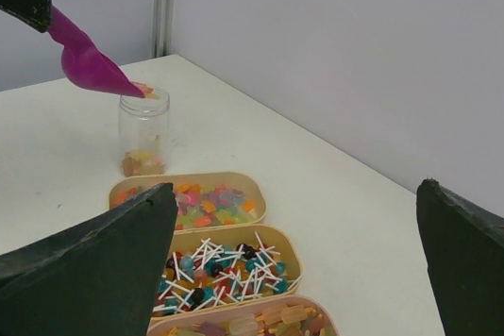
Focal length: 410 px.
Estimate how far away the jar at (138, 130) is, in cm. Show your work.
Physical size ~ 6.2 cm
Edge pixels: (119, 130), (168, 130)
Size in pixels = 168 - 119 = 49 px
Depth = focal length * physical size / size in pixels = 410 * 6.2 / 49 = 51.9 cm
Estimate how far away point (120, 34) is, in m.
0.865
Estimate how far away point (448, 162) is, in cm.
65.1
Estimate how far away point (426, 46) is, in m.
0.613
